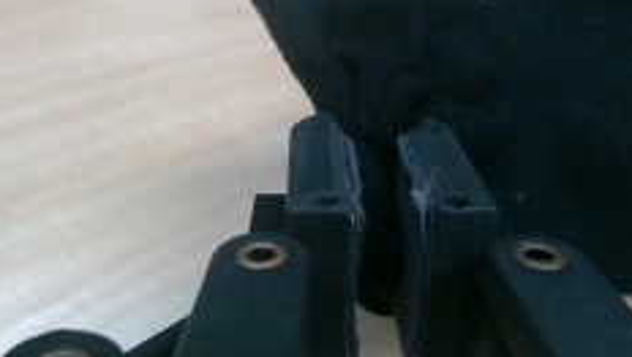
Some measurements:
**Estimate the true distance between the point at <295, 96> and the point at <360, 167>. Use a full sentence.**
The distance from the point at <295, 96> to the point at <360, 167> is 13.3 centimetres.

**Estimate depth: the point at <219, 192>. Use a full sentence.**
In this image, the depth of the point at <219, 192> is roughly 19.4 centimetres.

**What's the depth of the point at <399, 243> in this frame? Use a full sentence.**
From the look of it, the point at <399, 243> is 9.2 centimetres from the camera.

